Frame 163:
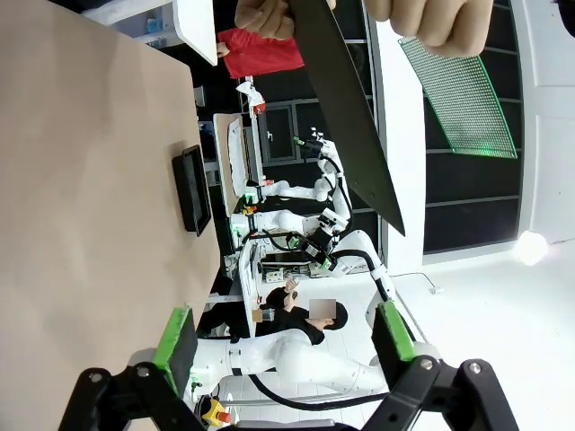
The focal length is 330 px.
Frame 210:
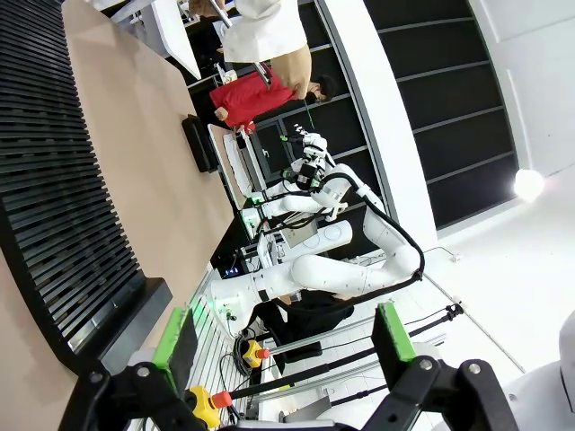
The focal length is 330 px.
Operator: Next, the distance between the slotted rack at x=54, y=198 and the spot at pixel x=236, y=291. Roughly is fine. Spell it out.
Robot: eighty-four centimetres
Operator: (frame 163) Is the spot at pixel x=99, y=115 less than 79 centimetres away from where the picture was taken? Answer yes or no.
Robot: yes
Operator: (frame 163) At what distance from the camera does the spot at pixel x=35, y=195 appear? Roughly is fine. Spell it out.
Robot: twenty-three centimetres
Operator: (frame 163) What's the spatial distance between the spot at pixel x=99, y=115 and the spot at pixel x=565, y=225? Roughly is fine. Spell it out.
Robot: five hundred seventy-eight centimetres
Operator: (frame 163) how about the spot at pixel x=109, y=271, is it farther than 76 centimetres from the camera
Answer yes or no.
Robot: no
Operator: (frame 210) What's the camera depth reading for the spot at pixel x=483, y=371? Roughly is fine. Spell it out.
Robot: ten centimetres
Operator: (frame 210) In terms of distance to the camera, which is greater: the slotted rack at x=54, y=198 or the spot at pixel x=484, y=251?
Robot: the spot at pixel x=484, y=251
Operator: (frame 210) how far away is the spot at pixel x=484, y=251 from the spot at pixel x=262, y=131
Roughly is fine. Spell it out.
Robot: three hundred ninety-one centimetres
